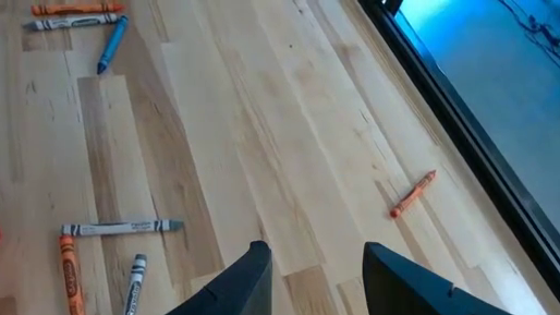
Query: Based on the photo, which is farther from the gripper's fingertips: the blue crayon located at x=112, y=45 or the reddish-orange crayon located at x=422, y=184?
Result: The blue crayon
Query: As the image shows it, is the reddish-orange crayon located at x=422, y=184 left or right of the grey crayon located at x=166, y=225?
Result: Right
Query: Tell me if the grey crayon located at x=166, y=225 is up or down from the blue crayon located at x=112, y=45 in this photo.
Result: Down
